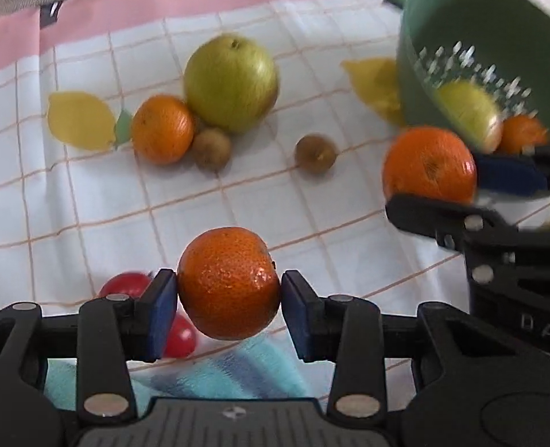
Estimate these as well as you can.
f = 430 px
Q1. Between the spot at [246, 22] and the spot at [96, 61], how far is it? Answer in cm.
A1. 13.3

Q2. what depth is the spot at [259, 361] at
Answer in cm.
A2. 23.1

Q3. Farther one, the spot at [285, 389] or the spot at [96, 61]?
A3. spot at [96, 61]

